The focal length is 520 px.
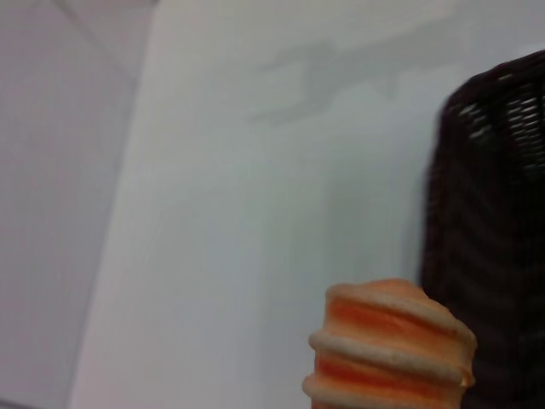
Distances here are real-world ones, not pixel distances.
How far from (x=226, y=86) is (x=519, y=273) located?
37.8cm

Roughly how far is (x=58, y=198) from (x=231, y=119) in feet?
0.643

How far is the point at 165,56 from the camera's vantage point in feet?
2.270

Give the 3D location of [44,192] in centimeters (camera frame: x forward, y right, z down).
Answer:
(49.8, -21.2, -1.4)

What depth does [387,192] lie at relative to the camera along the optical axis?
43.2 cm

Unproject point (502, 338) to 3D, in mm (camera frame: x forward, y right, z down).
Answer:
(335, 151, 84)

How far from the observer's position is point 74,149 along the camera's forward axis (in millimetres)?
547

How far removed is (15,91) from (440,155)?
0.384 meters

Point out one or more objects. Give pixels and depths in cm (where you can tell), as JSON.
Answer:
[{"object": "basket", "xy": [494, 221], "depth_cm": 36.9}, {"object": "bread", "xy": [387, 349]}]

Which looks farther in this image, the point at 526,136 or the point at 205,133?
the point at 205,133

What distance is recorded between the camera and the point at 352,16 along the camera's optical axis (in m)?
0.559

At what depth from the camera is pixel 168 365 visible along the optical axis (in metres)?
0.448

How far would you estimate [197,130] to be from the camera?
0.588m

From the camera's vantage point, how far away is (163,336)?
18.34 inches

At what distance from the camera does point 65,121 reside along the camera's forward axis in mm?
543

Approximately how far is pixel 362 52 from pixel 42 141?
32.8 cm

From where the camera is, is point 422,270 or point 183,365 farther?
point 183,365
